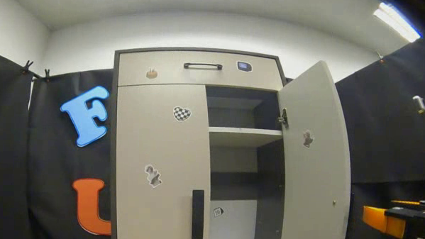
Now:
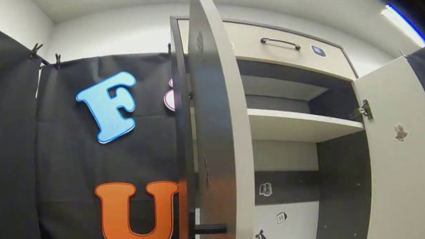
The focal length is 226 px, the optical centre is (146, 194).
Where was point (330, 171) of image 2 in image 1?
[264, 173]
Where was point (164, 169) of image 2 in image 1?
hidden
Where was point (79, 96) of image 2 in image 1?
[63, 107]
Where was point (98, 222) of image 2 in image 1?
[74, 210]
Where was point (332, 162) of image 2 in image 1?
[266, 165]
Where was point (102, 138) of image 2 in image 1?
[80, 142]
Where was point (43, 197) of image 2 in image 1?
[32, 189]
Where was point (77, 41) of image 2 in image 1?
[69, 51]
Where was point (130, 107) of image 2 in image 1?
[103, 117]
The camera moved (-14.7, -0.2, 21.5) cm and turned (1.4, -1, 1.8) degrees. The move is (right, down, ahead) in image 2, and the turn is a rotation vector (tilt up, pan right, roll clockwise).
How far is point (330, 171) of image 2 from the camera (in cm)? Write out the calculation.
Same point in image 1: (264, 173)
Lens distortion: too large to triangulate
Depth ≈ 55.5 cm
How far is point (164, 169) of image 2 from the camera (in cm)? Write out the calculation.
Same point in image 1: hidden, so can't triangulate
Depth ≈ 86.9 cm
